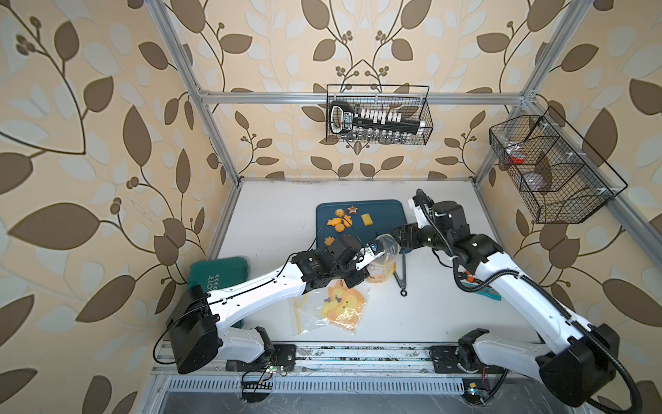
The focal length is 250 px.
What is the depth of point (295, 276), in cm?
52.6
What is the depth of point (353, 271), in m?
0.668
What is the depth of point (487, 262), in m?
0.512
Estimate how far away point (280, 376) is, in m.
0.724
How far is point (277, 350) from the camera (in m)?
0.764
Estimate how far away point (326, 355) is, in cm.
76.7
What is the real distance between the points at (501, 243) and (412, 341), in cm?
59.0
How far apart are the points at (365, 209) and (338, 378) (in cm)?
61.9
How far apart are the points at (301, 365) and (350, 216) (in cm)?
55.5
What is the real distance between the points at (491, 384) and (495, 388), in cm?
1.3
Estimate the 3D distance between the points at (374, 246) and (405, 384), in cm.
41.7
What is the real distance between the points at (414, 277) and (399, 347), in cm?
23.8
